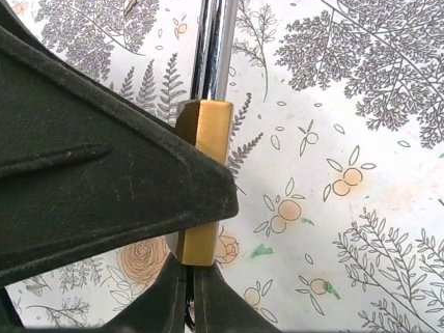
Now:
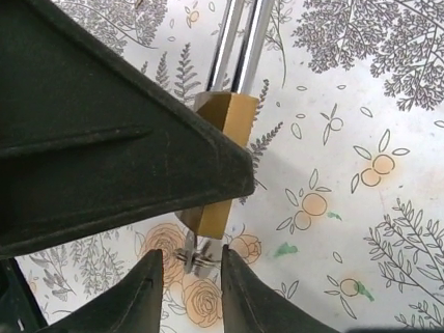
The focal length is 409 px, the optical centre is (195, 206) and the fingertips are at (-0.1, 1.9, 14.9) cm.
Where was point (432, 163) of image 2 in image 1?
[394, 177]
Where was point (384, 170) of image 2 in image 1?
[353, 182]
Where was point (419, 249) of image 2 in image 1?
[381, 253]
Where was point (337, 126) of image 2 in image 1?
[313, 139]
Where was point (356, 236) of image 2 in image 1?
[326, 240]
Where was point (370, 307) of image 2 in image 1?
[337, 305]
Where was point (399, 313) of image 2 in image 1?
[362, 310]
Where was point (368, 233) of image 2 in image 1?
[337, 238]
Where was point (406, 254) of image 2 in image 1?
[369, 258]
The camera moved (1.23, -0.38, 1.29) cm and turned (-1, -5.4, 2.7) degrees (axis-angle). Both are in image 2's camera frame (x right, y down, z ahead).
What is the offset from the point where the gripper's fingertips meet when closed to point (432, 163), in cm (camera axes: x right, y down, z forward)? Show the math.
Match in image 1: (394, 177)
Lens distortion: small
With the camera's turn undone = (394, 177) rotated by (1, 5.4, -2.7) degrees = (443, 157)
Parallax in x = 443 - 432 = 11 px
Pixels from centre = 443 - 195 = 248 px
Depth = (focal length * move right - pixels from centre * move ahead) / parallax = (409 * 1.23 - 248 * 1.29) / 11 = (503.07 - 319.92) / 11 = 183.15 / 11 = 16.7 cm
Right of the camera = (x - centre x) * depth / focal length = (432 - 195) * 16.7 / 409 = 9.7 cm
Down from the camera = (y - centre y) * depth / focal length = (163 - 206) * 16.7 / 409 = -1.8 cm
From the fingertips = (right, down, depth) - fingertips = (9.7, -1.8, 16.7) - (-0.1, 1.9, 14.9) = (9.8, -3.7, 1.8) cm
Between the fingers? no
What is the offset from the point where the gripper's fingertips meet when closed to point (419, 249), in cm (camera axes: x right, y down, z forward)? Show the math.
Match in image 1: (381, 253)
Lens distortion: small
With the camera's turn undone = (381, 253) rotated by (1, 5.4, -2.7) degrees = (431, 238)
Parallax in x = 431 - 419 = 12 px
Pixels from centre = 431 - 195 = 236 px
Depth = (focal length * move right - pixels from centre * move ahead) / parallax = (409 * 1.23 - 236 * 1.29) / 12 = (503.07 - 304.44) / 12 = 198.63 / 12 = 16.6 cm
Right of the camera = (x - centre x) * depth / focal length = (419 - 195) * 16.6 / 409 = 9.1 cm
Down from the camera = (y - centre y) * depth / focal length = (249 - 206) * 16.6 / 409 = 1.7 cm
From the fingertips = (right, down, depth) - fingertips = (9.1, 1.7, 16.6) - (-0.1, 1.9, 14.9) = (9.2, -0.2, 1.7) cm
Between the fingers? no
